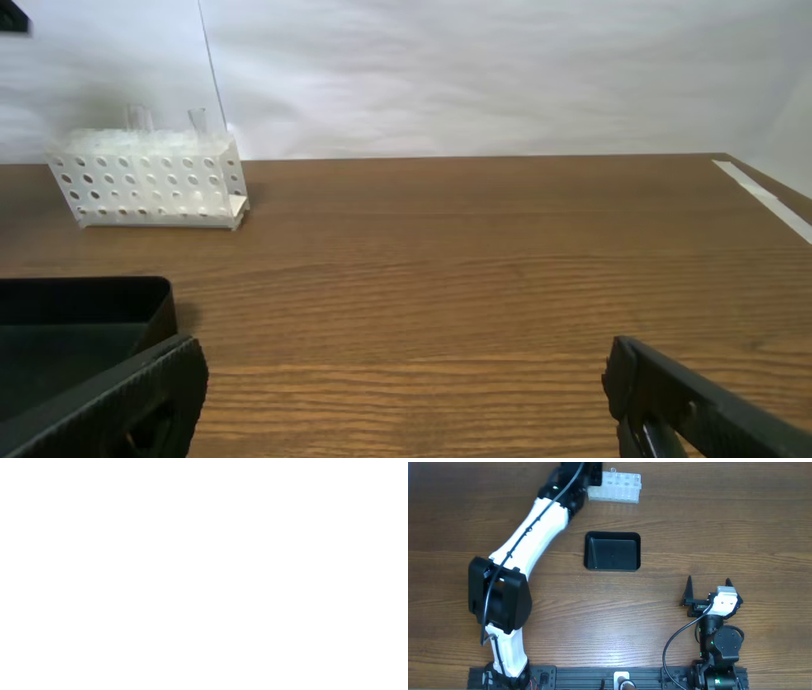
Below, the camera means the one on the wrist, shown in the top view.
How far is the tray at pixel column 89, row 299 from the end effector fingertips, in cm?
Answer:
34
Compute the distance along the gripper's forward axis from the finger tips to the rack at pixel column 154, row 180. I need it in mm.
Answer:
332
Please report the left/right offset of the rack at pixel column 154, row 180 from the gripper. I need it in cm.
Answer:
left by 27
